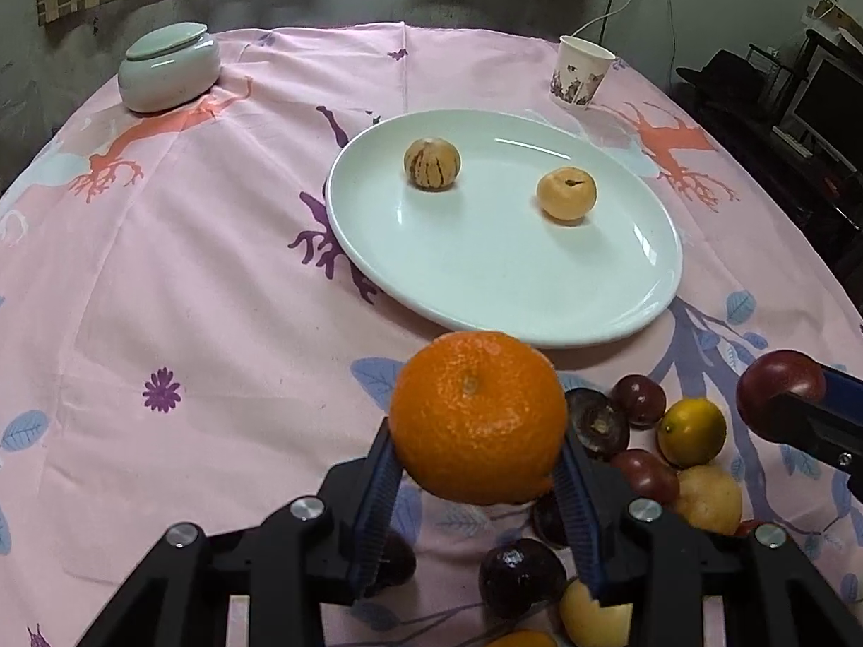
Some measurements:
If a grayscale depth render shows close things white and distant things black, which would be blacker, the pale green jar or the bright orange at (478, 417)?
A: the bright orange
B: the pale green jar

B

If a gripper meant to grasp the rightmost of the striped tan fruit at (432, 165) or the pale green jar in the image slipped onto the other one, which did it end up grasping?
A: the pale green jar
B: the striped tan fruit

A

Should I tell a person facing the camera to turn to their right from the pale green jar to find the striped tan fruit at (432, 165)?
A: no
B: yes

A

